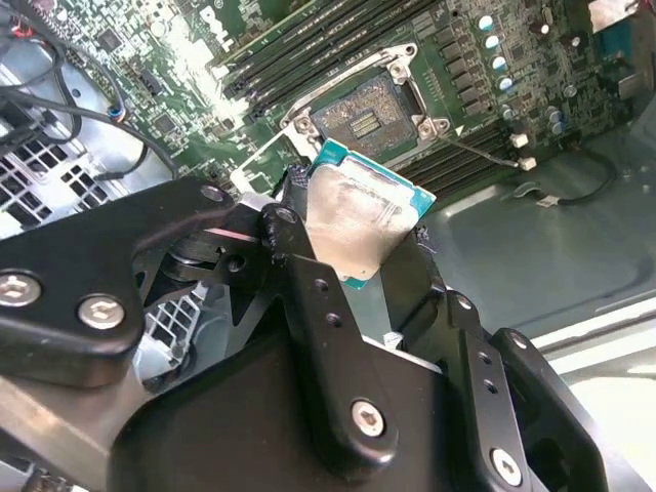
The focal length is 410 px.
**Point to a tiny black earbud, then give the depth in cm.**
Not found.

